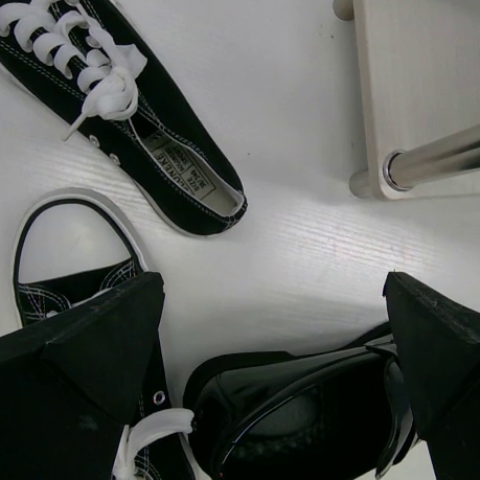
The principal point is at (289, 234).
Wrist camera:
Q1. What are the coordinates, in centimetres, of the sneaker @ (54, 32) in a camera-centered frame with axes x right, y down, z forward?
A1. [-13.9, -12.0, 24.0]

